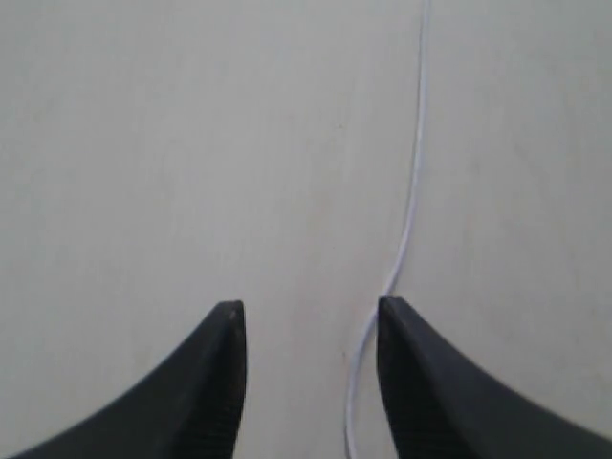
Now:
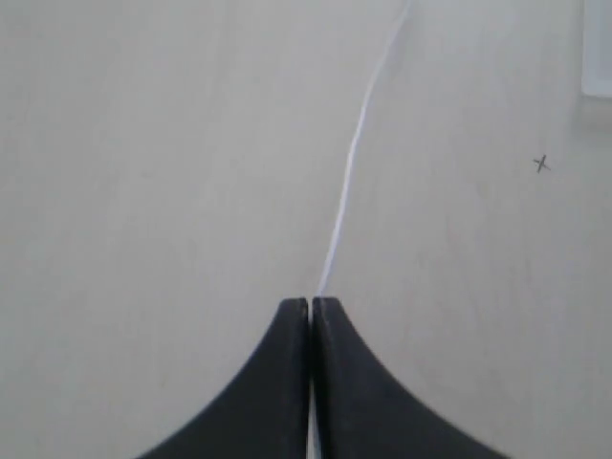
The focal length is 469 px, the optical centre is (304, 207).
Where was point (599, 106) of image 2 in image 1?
out of view
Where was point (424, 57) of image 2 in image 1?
out of view
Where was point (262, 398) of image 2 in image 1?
on the gripper
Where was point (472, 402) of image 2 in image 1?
[559, 350]
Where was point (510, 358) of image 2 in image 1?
[606, 286]
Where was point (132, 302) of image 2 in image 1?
[81, 265]
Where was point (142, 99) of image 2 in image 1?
out of view
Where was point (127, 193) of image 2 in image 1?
[55, 119]
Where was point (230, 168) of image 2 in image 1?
[192, 69]
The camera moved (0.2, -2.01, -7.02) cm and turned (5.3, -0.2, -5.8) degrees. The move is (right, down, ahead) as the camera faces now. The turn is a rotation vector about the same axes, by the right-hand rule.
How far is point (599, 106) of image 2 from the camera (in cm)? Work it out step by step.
In image 1: out of view, so can't triangulate
Depth by eye ≈ 25.4 cm
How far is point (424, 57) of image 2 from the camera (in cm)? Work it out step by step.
In image 1: out of view, so can't triangulate
Depth by eye ≈ 26.9 cm
